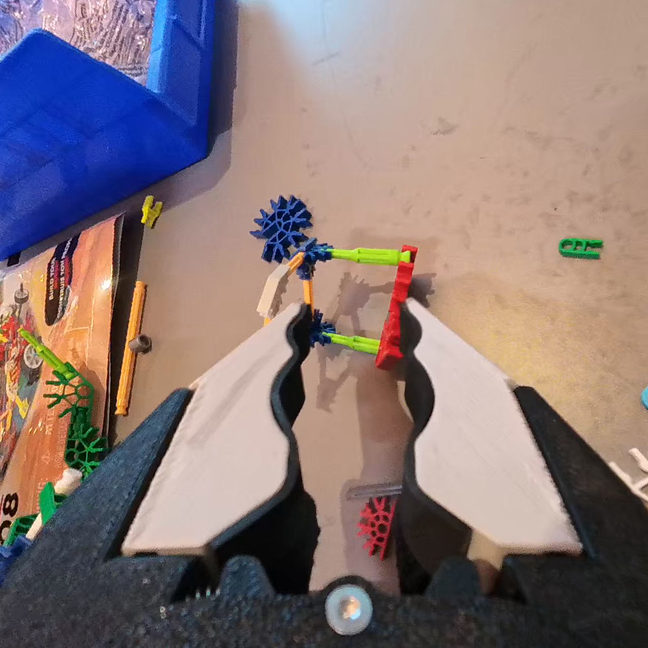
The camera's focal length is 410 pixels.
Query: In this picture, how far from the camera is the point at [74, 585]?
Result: Approximately 2.3 in
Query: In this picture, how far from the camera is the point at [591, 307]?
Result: Approximately 5.6 in
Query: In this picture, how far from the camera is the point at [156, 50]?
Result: Approximately 10.0 in
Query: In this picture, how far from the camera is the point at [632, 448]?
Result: Approximately 4.6 in
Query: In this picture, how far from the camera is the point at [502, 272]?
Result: Approximately 6.4 in
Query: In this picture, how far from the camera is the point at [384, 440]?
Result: Approximately 6.6 in
